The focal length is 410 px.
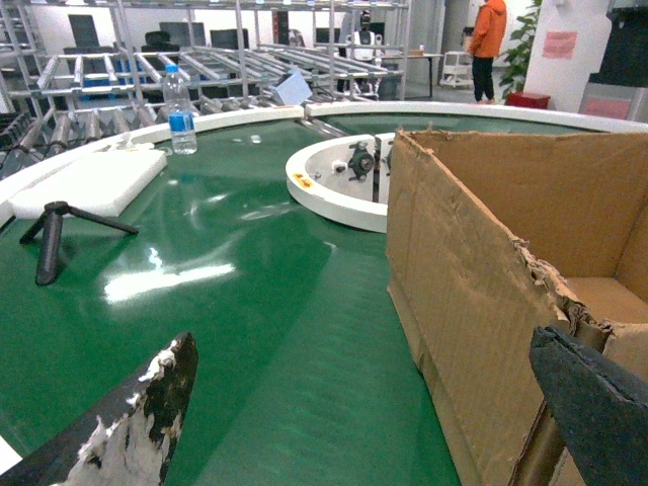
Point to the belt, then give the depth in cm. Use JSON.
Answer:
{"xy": [252, 304], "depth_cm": 49.9}

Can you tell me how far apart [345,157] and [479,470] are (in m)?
0.896

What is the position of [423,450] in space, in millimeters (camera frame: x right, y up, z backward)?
(73, -159, -326)

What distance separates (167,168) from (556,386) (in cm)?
101.4

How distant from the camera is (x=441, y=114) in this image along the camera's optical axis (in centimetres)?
153.5

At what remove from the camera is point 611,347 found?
0.472ft

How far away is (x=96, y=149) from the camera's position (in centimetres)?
97.7

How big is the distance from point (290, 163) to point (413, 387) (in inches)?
24.12

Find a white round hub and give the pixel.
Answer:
(334,181)

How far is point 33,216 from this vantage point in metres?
0.708

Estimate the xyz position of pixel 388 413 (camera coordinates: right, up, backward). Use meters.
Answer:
(0.049, -0.142, -0.358)

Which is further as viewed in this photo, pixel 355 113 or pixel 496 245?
pixel 355 113

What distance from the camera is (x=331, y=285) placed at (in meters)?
0.537

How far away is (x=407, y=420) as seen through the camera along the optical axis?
351 millimetres

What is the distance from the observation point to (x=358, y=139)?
107.2cm

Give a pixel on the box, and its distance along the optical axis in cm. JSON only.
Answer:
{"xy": [476, 252], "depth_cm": 24.4}

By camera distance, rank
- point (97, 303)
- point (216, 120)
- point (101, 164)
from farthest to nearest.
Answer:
point (216, 120) > point (101, 164) > point (97, 303)

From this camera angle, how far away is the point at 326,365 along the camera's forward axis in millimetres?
410

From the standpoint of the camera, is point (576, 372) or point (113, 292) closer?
point (576, 372)

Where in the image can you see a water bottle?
(179,112)

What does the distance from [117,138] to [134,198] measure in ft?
1.142
